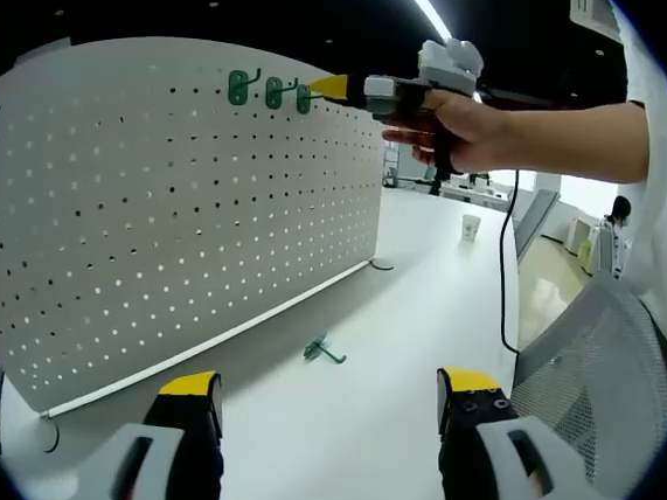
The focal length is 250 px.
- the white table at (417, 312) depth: 38.7 cm.
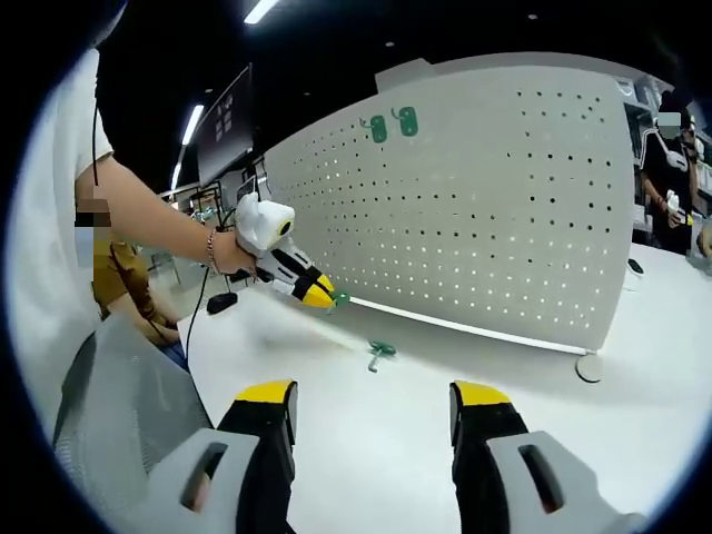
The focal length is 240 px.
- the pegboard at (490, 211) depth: 25.8 cm.
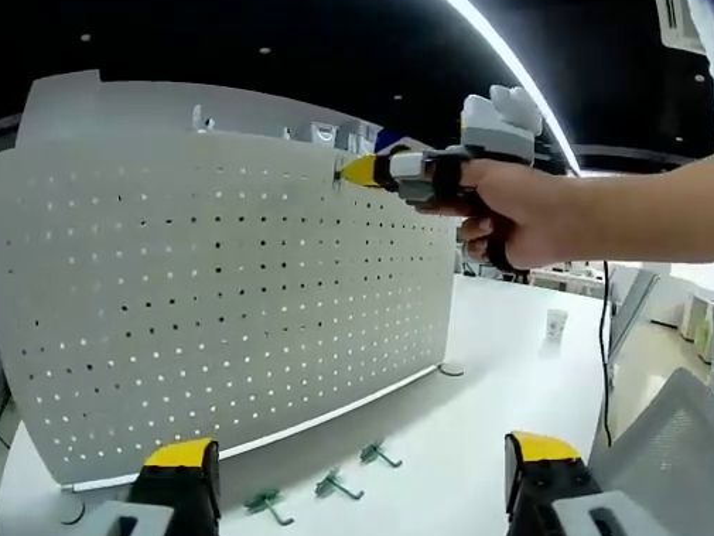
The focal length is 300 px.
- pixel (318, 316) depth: 37.4 cm.
